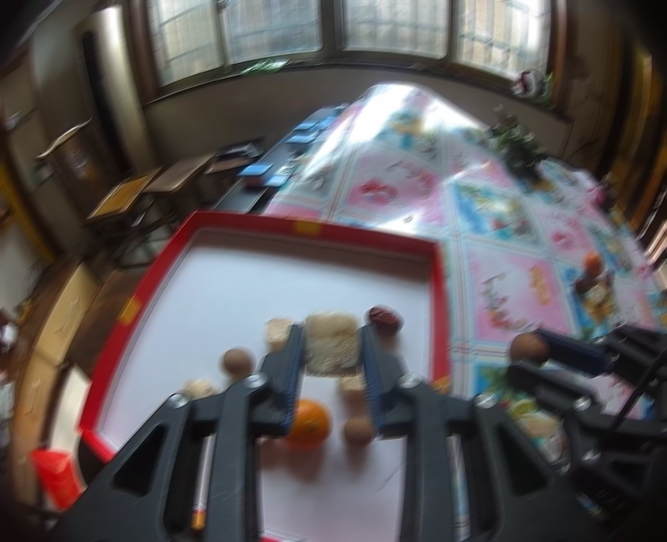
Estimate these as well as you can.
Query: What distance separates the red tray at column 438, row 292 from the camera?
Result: about 19.9 cm
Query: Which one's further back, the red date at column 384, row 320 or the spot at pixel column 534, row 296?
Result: the spot at pixel column 534, row 296
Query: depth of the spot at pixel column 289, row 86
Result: about 107.9 cm
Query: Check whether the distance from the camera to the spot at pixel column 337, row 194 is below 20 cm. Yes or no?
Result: no
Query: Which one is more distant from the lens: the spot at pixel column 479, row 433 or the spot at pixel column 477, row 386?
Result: the spot at pixel column 477, row 386
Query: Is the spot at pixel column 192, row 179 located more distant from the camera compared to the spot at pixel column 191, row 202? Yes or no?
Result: no
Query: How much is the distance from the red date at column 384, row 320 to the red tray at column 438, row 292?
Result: about 5.4 cm
